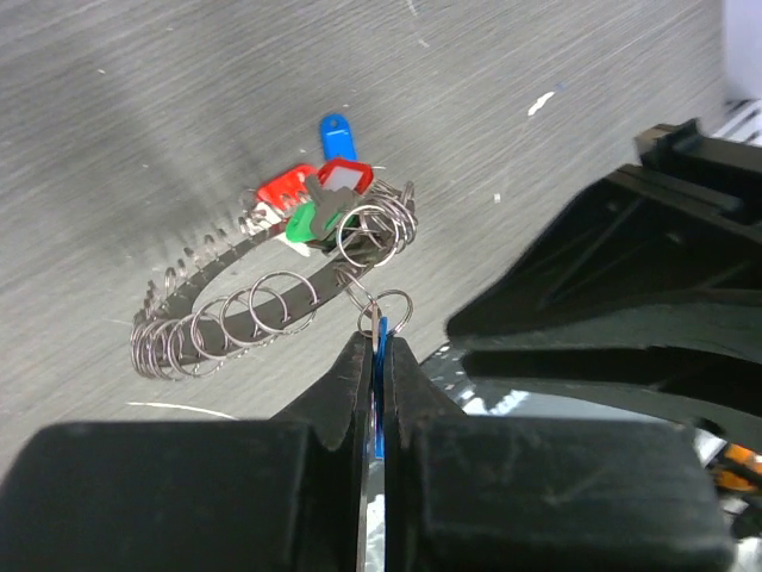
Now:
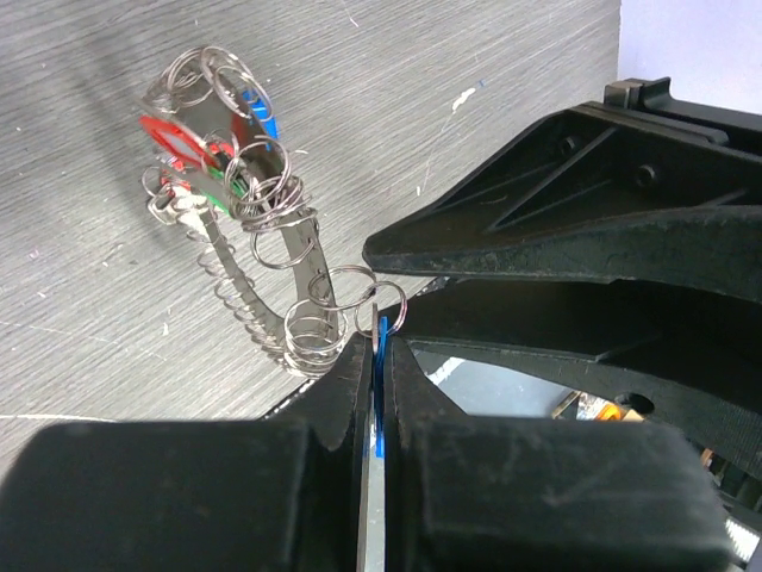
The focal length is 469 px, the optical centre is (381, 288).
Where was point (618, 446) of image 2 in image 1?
on the gripper
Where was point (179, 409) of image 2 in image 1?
[275, 405]
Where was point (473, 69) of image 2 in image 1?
[550, 73]
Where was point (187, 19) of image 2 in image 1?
[274, 61]
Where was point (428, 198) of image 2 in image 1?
[508, 204]
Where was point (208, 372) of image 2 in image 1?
[300, 373]
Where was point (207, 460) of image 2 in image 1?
on the gripper
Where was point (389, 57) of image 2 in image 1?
[461, 72]
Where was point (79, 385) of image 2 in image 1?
[192, 380]
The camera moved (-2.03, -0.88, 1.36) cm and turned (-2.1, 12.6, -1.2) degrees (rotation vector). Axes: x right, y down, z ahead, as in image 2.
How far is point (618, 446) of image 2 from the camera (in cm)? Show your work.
Match in image 1: it moves with the camera, so can't triangulate
Estimated depth ~ 3.3 cm
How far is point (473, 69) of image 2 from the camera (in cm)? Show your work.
Match in image 1: (550, 73)
Lens distortion: small
Without the rotation = (550, 73) rotated by (2.1, -12.6, 1.2) degrees = (447, 66)
Parallax in x = 447 - 473 = -26 px
Pixels from centre = 447 - 381 = 66 px
Depth = (focal length * move right - pixels from centre * move ahead) / parallax = (469 * (-2.03) - 66 * 1.36) / (-26) = (-952.07 - 89.76) / (-26) = -1041.83 / (-26) = 40.1 cm
